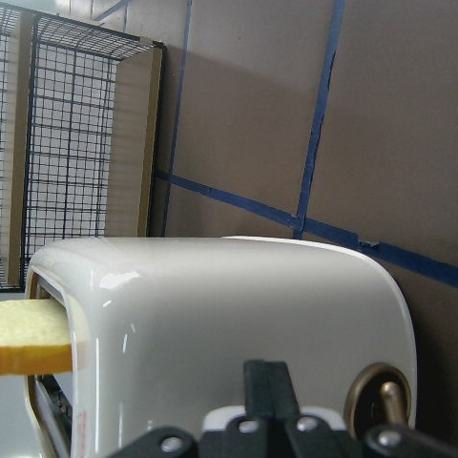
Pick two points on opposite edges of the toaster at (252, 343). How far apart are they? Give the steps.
Actual size ≈ 15.2 cm
Edge pixels: (71, 348), (413, 339)
Size in pixels = √((413 − 71)² + (348 − 339)²) = 342 px
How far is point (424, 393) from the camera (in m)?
0.225
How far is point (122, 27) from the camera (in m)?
0.689
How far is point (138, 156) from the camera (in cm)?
55.5
